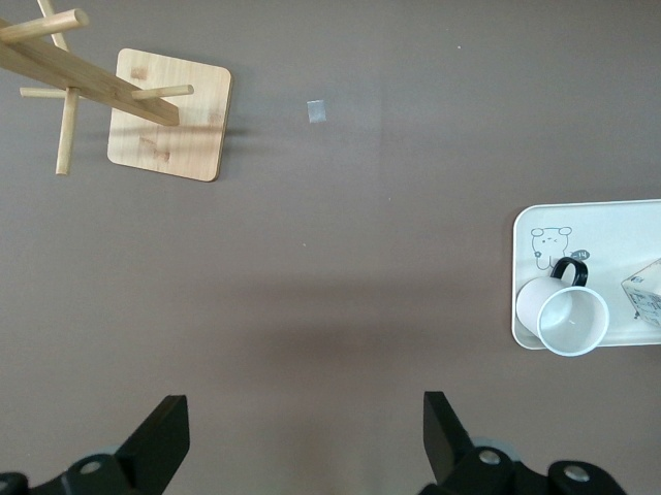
- Which side of the white tray at [614, 236] would you tap to send it toward the middle of the picture, left or right?
- Right
- If the photo were flipped horizontally, which side would the white tray at [614, 236] be on, left or right?
- Left
